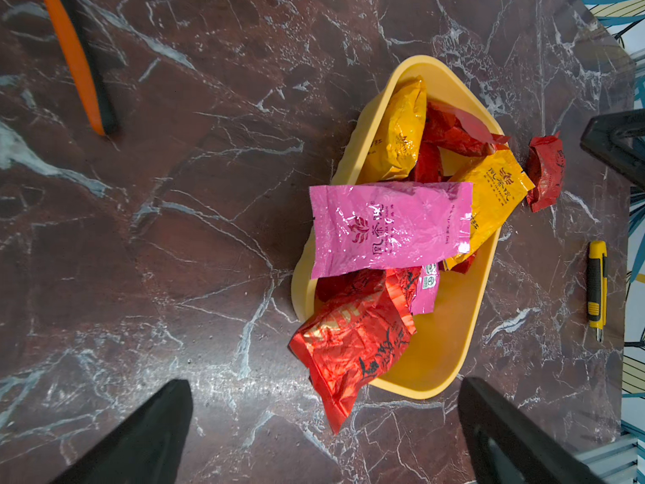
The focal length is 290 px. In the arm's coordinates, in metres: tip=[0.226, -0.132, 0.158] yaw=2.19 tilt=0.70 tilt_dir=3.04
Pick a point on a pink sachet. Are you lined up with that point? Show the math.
Pink sachet: pixel (389, 229)
Where the gripper would land if lowered straight down: (233, 304)
Offset right in the image ≈ 0.074 m
Offset up in the image ≈ 0.053 m
Image right, in the arm's axes = (cos(yaw), sin(yaw)) = (cos(2.19), sin(2.19)) = (-0.580, 0.814)
Image up, in the arm's axes = (-sin(yaw), cos(yaw)) = (-0.814, -0.580)
Move = offset right × image right + offset up × image up = 0.074 × (-0.580, 0.814) + 0.053 × (-0.814, -0.580) = (-0.086, 0.029) m
New position = tip + move = (0.226, -0.132) + (-0.086, 0.029) = (0.140, -0.103) m
Length of the move = √((-0.086)² + 0.029²) = 0.091 m
Lined up (within 0.02 m)? 0.091 ≥ 0.02, so no
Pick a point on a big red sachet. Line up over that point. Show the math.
Big red sachet: pixel (354, 345)
Where the gripper would land if lowered straight down: (233, 304)
Offset right in the image ≈ 0.049 m
Offset up in the image ≈ -0.010 m
Image right, in the arm's axes = (cos(yaw), sin(yaw)) = (cos(2.19), sin(2.19)) = (-0.580, 0.814)
Image up, in the arm's axes = (-sin(yaw), cos(yaw)) = (-0.814, -0.580)
Move = offset right × image right + offset up × image up = 0.049 × (-0.580, 0.814) + (-0.010) × (-0.814, -0.580) = (-0.020, 0.046) m
New position = tip + move = (0.226, -0.132) + (-0.020, 0.046) = (0.206, -0.086) m
Length of the move = √((-0.020)² + 0.046²) = 0.050 m
Already lined up (within 0.02 m)? 0.050 ≥ 0.02, so no
